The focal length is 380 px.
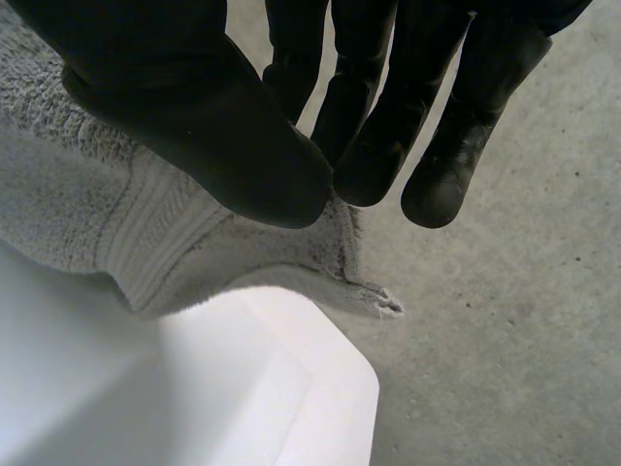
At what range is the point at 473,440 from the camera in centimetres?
70.4

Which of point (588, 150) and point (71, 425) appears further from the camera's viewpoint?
point (588, 150)

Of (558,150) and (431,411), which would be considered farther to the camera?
(431,411)

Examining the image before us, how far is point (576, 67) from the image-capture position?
54.0 cm

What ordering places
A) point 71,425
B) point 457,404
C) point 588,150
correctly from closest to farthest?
point 71,425 < point 588,150 < point 457,404

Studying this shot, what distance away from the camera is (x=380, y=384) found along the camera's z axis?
728 mm

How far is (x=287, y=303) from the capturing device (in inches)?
25.69

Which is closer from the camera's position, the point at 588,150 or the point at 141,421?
the point at 141,421

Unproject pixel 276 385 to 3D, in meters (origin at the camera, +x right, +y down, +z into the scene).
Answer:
(-0.041, 0.207, 0.505)

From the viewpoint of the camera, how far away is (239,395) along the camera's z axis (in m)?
0.444

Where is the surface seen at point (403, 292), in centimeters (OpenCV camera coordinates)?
(17.0, 11.2, 67.9)

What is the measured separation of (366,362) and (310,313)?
0.470 ft

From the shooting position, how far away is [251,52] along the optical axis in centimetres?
65.6

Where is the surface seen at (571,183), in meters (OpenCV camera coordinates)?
(0.399, -0.071, 0.573)

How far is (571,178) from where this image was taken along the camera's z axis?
0.572 meters

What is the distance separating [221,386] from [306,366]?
7.23 inches

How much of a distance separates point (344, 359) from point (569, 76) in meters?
0.559

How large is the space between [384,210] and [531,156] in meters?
0.236

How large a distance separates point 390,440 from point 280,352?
36.6cm

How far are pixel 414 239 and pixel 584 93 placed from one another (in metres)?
0.321

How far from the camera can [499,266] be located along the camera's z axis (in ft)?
2.056

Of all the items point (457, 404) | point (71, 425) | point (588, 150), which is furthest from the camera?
point (457, 404)

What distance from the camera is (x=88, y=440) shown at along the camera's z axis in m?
0.296
